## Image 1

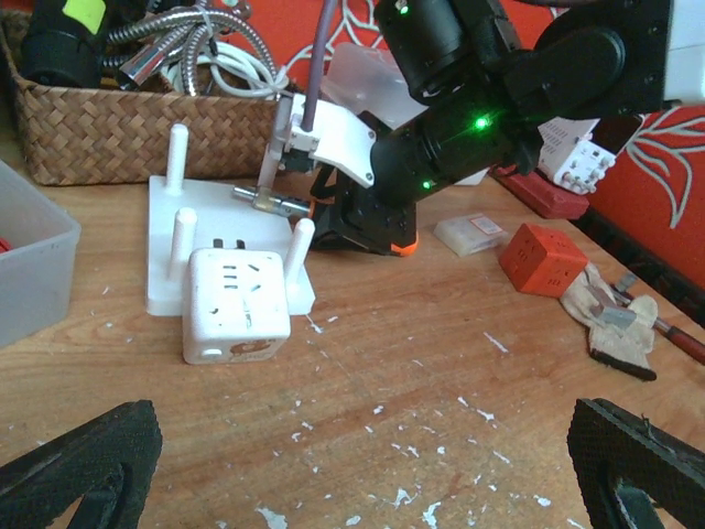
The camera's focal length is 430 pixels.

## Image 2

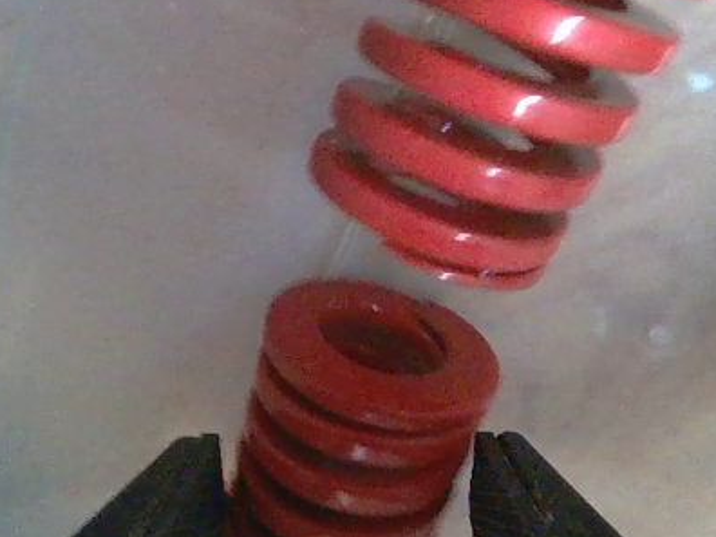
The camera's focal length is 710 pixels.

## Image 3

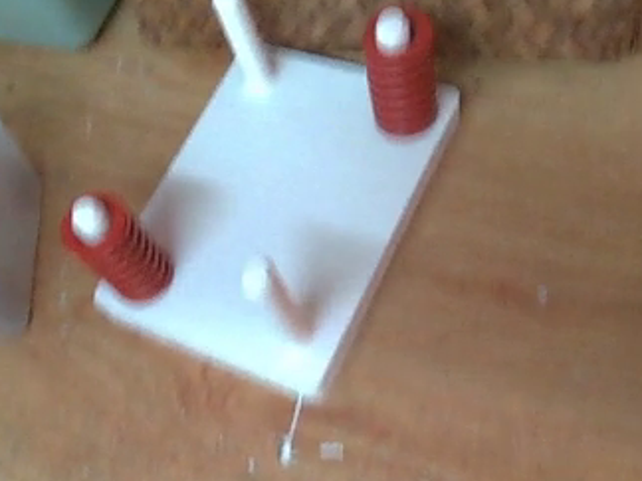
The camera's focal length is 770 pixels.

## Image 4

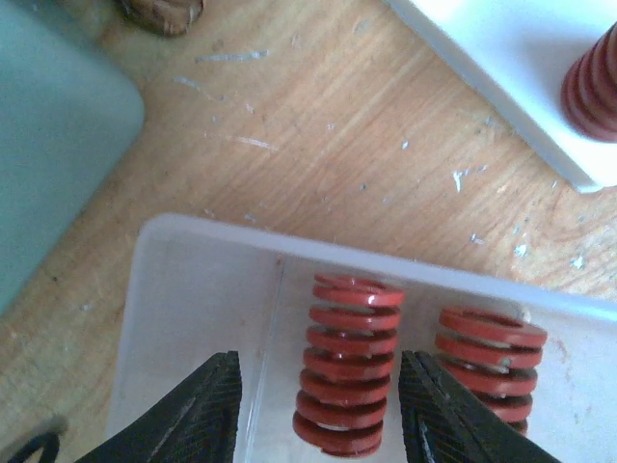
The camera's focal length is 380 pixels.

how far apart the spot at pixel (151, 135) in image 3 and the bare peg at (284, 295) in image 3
16.5 cm

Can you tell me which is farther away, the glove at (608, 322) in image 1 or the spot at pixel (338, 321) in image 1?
the glove at (608, 322) in image 1

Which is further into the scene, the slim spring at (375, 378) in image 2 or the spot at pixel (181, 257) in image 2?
the spot at pixel (181, 257) in image 2

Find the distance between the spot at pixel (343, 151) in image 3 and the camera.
36.9 cm

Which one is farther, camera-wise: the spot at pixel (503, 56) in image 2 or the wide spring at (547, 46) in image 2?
the spot at pixel (503, 56) in image 2

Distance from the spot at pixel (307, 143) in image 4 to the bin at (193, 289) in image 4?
7.8 cm

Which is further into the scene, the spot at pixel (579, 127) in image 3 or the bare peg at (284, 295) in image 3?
the spot at pixel (579, 127) in image 3

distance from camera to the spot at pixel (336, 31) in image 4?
14.6 cm

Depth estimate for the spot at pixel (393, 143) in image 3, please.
36.6 cm

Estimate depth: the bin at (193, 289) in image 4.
16.0 cm

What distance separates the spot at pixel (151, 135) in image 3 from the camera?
41.9 cm

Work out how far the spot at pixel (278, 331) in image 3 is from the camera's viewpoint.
32.8 cm

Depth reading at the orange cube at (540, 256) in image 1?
45.8 cm

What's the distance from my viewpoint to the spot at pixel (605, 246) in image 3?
33.5 cm

